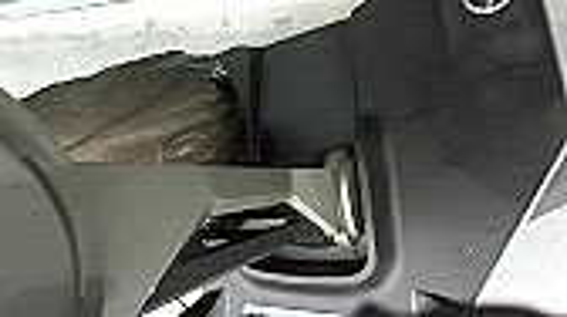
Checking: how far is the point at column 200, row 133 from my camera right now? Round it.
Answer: 36 cm
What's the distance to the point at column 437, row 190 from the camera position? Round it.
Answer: 37 cm
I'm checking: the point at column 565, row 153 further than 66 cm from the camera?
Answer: no
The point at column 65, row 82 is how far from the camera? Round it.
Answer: 40 cm
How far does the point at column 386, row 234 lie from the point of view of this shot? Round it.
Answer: 38 cm
